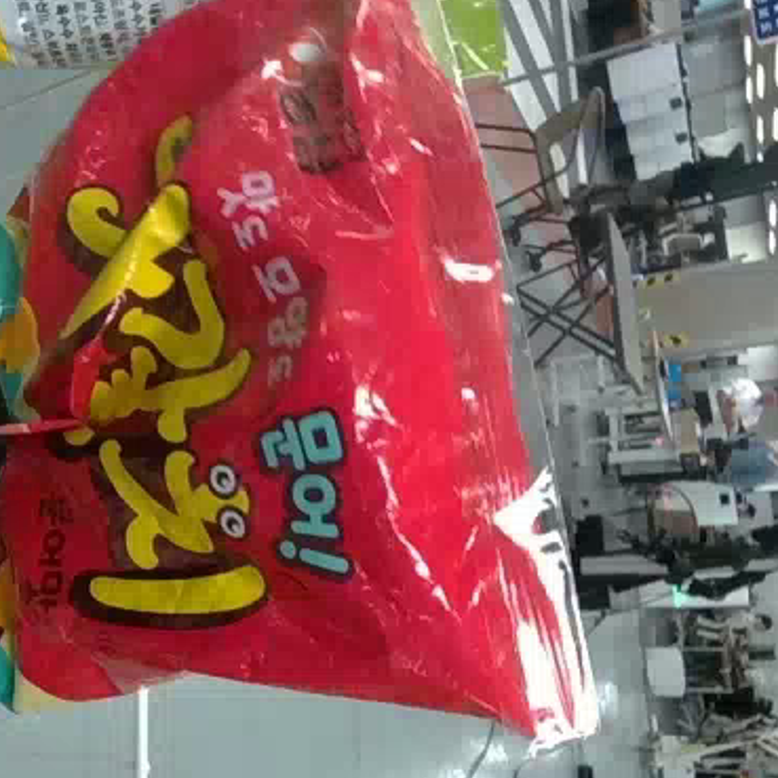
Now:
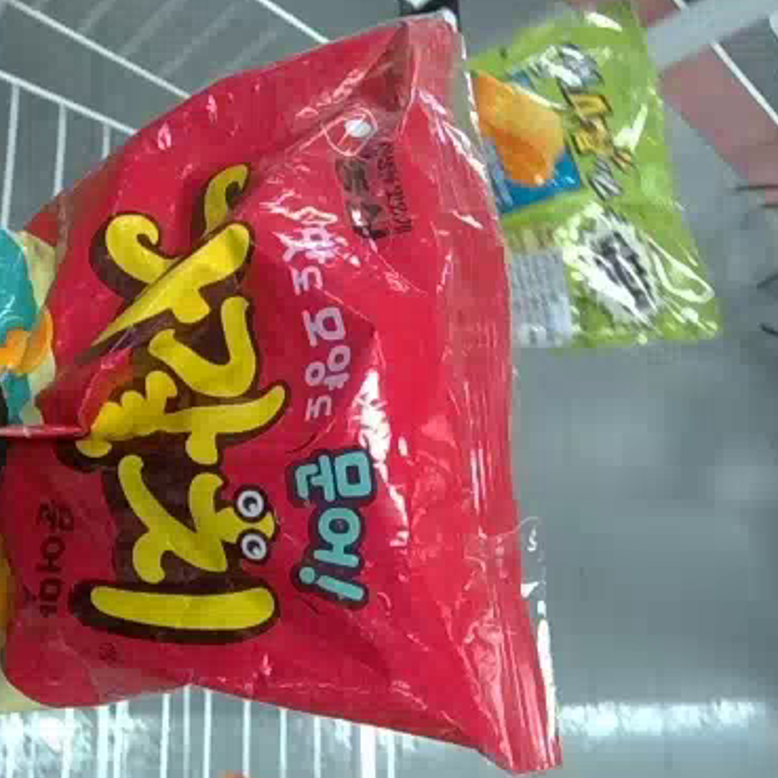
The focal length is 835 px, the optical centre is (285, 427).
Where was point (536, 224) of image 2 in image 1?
out of view
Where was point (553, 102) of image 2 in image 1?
out of view
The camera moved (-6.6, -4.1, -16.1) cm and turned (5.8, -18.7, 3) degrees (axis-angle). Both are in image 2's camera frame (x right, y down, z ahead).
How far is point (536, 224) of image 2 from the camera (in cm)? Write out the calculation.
Same point in image 1: out of view, so can't triangulate
Estimated depth ≈ 37.9 cm
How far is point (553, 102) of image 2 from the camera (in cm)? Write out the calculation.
Same point in image 1: out of view, so can't triangulate
Estimated depth ≈ 38.2 cm
